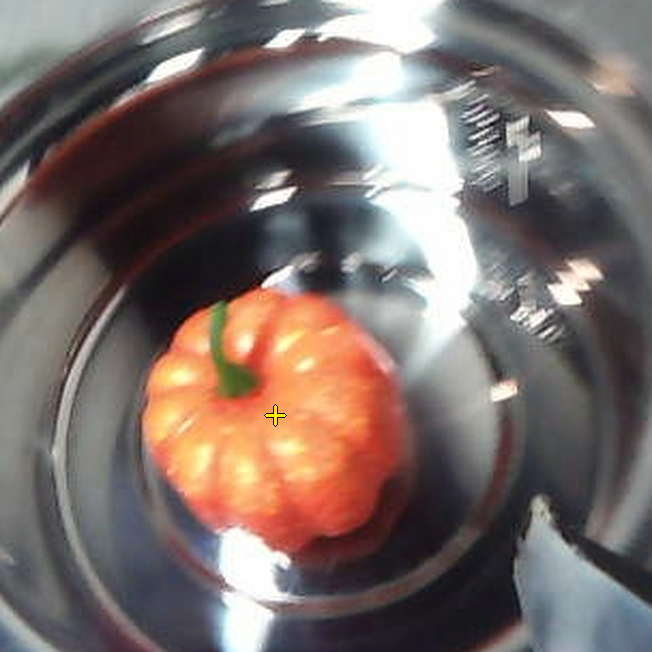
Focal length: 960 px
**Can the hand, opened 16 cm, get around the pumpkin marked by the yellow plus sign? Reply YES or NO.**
YES.

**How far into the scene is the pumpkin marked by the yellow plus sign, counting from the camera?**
27.3 cm.

